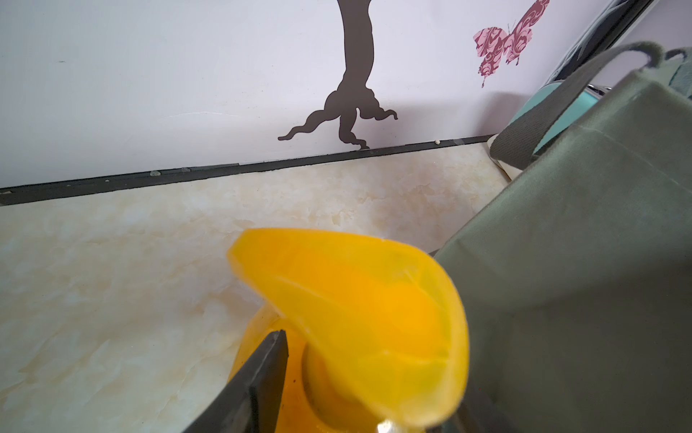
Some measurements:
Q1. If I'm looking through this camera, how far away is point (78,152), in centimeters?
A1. approximately 31.0 centimeters

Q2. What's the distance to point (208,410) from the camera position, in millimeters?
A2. approximately 58 millimeters

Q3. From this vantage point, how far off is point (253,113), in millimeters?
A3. approximately 376 millimeters

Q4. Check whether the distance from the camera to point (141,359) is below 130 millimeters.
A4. no

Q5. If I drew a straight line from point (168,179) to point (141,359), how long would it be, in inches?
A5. approximately 8.9 inches

